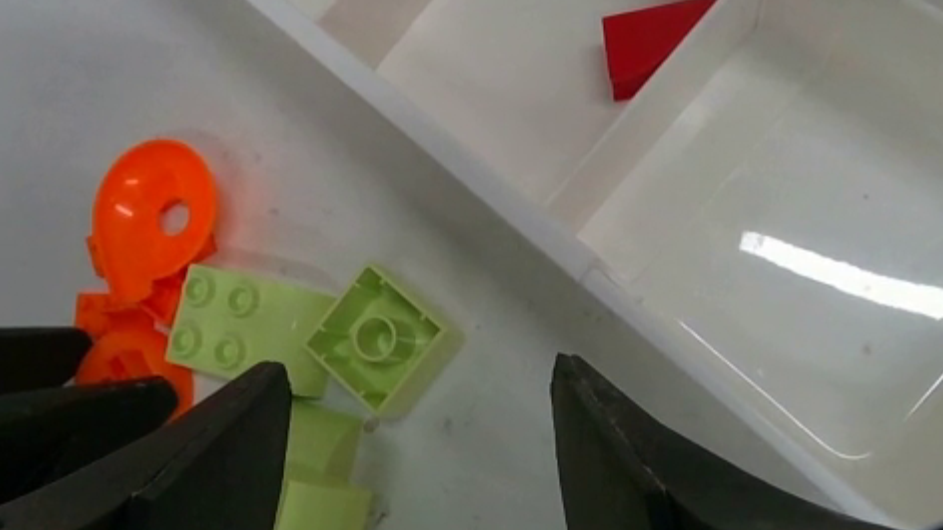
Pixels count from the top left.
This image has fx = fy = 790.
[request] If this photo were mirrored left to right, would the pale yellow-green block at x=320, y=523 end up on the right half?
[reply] Yes
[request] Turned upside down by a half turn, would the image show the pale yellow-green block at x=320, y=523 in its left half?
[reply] No
